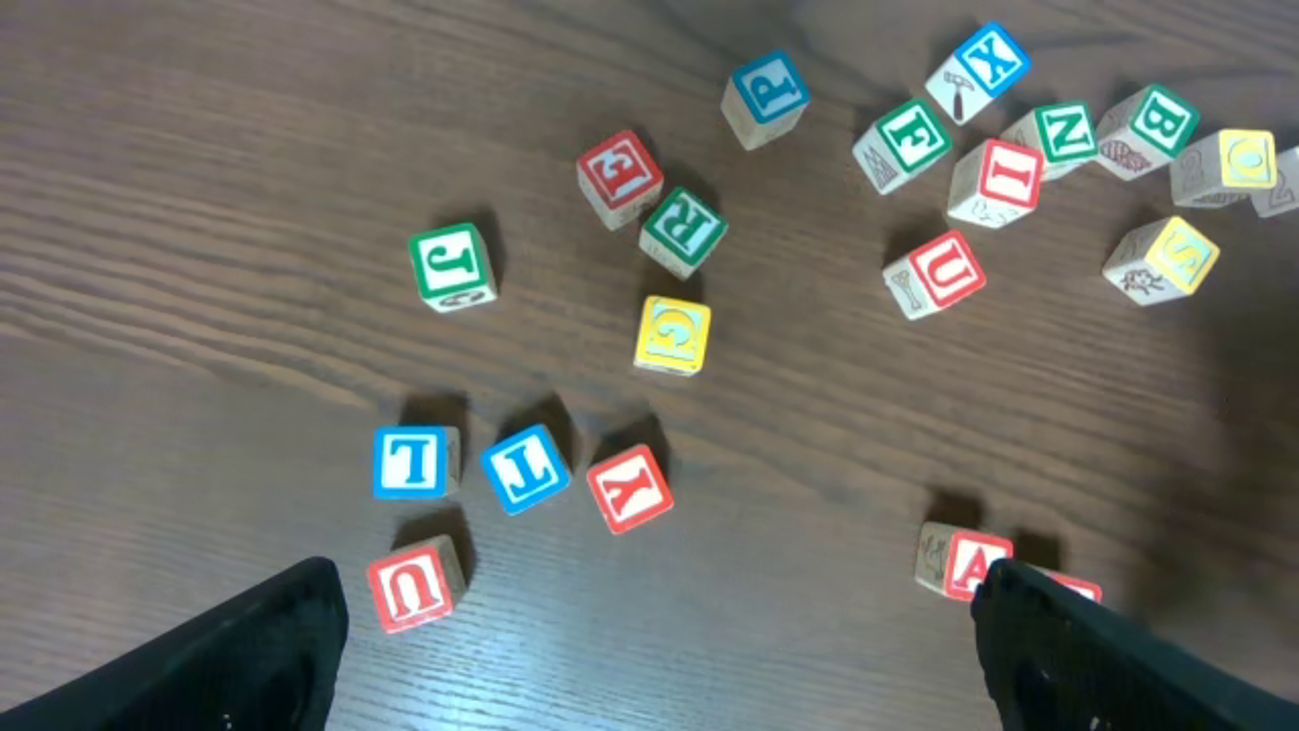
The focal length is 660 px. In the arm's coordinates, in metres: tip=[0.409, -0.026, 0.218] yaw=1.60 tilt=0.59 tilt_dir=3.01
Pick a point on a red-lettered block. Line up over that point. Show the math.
Red-lettered block: at (630, 486)
Spot straight below the gripper: (606, 498)
Error right in the image ≈ 0.010 m
Error up in the image ≈ 0.005 m
Image right, in the arm's axes = (cos(yaw), sin(yaw)) = (cos(1.60), sin(1.60)) = (-0.029, 1.000)
Image up, in the arm's axes = (-sin(yaw), cos(yaw)) = (-1.000, -0.029)
Move = error right · image right + error up · image up = 0.010 · (-0.029, 1.000) + 0.005 · (-1.000, -0.029) = (-0.005, 0.010) m
Goal = tip + move = (0.409, -0.026) + (-0.005, 0.010) = (0.404, -0.016) m
Distance to move = √((-0.005)² + 0.010²) = 0.011 m
Lined up before the move (within 0.02 m)? 0.011 < 0.02, so yes
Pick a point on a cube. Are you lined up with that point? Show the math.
Cube: at (1166, 254)
Spot straight below the gripper: (606, 498)
Error right in the image ≈ 0.267 m
Error up in the image ≈ 0.115 m
Image right, in the arm's axes = (cos(yaw), sin(yaw)) = (cos(1.60), sin(1.60)) = (-0.029, 1.000)
Image up, in the arm's axes = (-sin(yaw), cos(yaw)) = (-1.000, -0.029)
Move = error right · image right + error up · image up = 0.267 · (-0.029, 1.000) + 0.115 · (-1.000, -0.029) = (-0.123, 0.264) m
Goal = tip + move = (0.409, -0.026) + (-0.123, 0.264) = (0.286, 0.238) m
Distance to move = √((-0.123)² + 0.264²) = 0.291 m
Lined up (within 0.02 m)? 0.291 ≥ 0.02, so no
